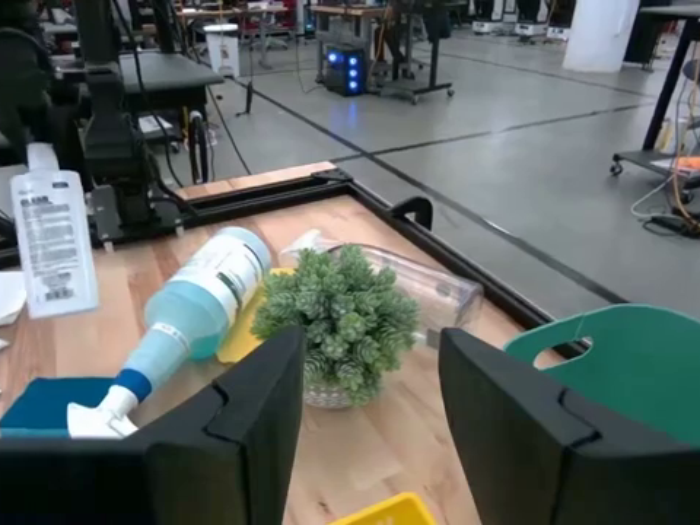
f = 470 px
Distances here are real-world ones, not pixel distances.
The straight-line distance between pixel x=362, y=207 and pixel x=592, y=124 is 4.264 m.
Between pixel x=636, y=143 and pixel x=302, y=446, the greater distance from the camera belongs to pixel x=636, y=143.
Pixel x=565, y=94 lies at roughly 5.292 m from the camera.
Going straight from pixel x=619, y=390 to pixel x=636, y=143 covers 4.159 m.
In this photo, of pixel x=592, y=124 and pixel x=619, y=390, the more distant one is pixel x=592, y=124.
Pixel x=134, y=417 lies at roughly 0.438 m from the camera.
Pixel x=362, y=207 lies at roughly 0.836 m from the camera.
